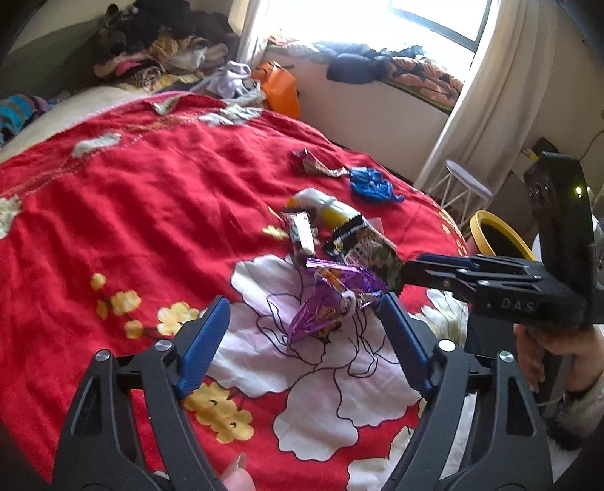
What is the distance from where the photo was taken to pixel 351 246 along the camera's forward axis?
0.185 meters

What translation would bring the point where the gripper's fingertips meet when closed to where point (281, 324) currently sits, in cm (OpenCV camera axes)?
(-1.3, 2.0, 1.4)

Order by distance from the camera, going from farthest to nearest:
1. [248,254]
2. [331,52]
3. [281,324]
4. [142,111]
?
[331,52], [142,111], [248,254], [281,324]

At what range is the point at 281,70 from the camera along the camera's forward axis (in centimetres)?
115.3

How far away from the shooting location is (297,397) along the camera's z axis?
0.390ft

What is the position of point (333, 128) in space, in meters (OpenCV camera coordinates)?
(0.227, -0.794, 1.506)

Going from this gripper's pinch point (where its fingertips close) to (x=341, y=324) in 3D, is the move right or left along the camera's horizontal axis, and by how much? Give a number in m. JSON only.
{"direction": "right", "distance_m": 0.029}

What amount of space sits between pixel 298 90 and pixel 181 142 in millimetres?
1481

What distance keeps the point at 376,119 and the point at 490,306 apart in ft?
5.026

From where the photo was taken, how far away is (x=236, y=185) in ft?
0.764

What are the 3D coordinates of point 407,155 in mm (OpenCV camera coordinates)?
(700, -568, 1357)

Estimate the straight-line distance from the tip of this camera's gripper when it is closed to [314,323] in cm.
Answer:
1.9

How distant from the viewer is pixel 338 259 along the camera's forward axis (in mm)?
181

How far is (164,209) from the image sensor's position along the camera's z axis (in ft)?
0.601

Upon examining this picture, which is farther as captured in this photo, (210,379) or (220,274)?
(220,274)

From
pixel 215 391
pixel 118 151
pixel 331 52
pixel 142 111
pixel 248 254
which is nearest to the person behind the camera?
pixel 215 391

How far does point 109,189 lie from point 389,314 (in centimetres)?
27.4

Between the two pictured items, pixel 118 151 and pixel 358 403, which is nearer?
pixel 358 403

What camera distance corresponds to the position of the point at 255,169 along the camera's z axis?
0.273 metres

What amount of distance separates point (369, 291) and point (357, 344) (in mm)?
39

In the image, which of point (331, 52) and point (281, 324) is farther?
point (331, 52)

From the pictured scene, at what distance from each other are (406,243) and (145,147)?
1.272ft

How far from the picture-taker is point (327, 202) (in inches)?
8.53

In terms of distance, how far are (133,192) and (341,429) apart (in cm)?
26.7

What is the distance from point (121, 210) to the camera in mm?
169

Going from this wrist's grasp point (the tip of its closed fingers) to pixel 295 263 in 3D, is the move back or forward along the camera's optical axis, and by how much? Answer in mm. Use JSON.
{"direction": "forward", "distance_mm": 45}

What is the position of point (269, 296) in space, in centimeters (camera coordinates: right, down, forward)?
(-2.2, 3.8, 15.7)
